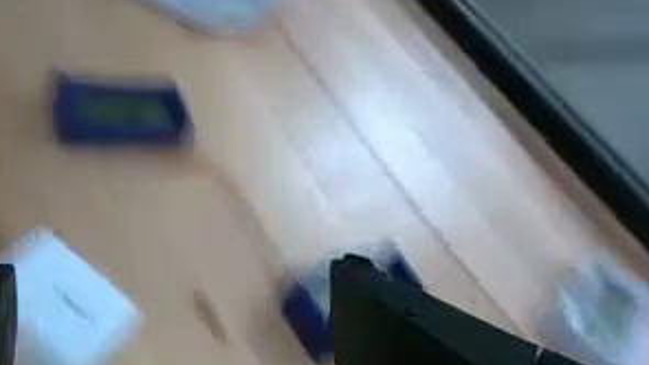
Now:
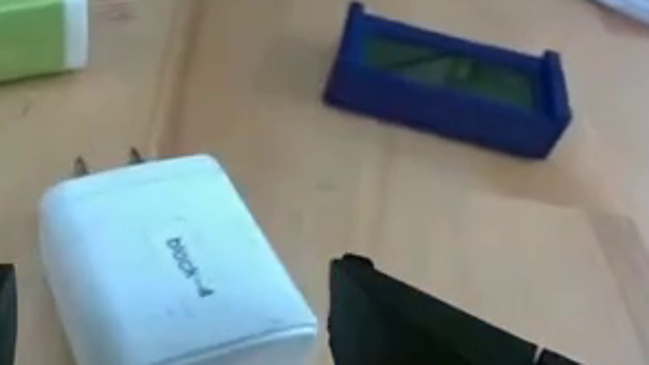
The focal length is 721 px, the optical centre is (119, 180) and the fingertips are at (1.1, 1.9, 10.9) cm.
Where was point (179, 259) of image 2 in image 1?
[72, 308]
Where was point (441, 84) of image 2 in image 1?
[125, 120]
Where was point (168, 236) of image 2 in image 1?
[61, 297]
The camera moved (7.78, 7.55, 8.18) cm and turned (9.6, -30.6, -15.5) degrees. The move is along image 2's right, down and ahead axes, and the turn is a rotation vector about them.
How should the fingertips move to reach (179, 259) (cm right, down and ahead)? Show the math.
Same point in image 1: (72, 308)
Lens distortion: small
Corrected for the turn = (72, 308) rotated by (-9.6, 30.6, 15.5) degrees = (428, 498)
Disparity in x = 428 - 179 = 249 px
Pixels from centre = 428 - 119 = 309 px
Depth = (focal length * move right - pixels from centre * move ahead) / disparity = (721 * 7.78 - 309 * 8.18) / 249 = (5609.38 - 2527.62) / 249 = 3081.76 / 249 = 12.4 cm
Right of the camera = (x - centre x) * depth / focal length = (179 - 119) * 12.4 / 721 = 1.0 cm
Down from the camera = (y - centre y) * depth / focal length = (259 - 180) * 12.4 / 721 = 1.4 cm
From the fingertips = (right, down, depth) - fingertips = (1.0, 1.4, 12.4) - (1.1, 1.9, 10.9) = (-0.1, -0.5, 1.5) cm
If I closed now, would that point be between the fingertips? no
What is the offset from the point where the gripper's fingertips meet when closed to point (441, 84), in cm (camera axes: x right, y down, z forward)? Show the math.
Same point in image 1: (125, 120)
Lens distortion: small
Corrected for the turn = (125, 120) rotated by (-9.6, 30.6, 15.5) degrees = (551, 307)
Disparity in y = 307 - 84 = 223 px
Pixels from centre = 307 - 180 = 127 px
Depth = (focal length * move down - pixels from centre * move ahead) / disparity = (721 * 7.55 - 127 * 8.18) / 223 = (5443.55 - 1038.86) / 223 = 4404.69 / 223 = 19.8 cm
Right of the camera = (x - centre x) * depth / focal length = (441 - 119) * 19.8 / 721 = 8.8 cm
Down from the camera = (y - centre y) * depth / focal length = (84 - 180) * 19.8 / 721 = -2.6 cm
From the fingertips = (right, down, depth) - fingertips = (8.8, -2.6, 19.8) - (1.1, 1.9, 10.9) = (7.7, -4.5, 8.9) cm
If I closed now, would that point be between the fingertips? no
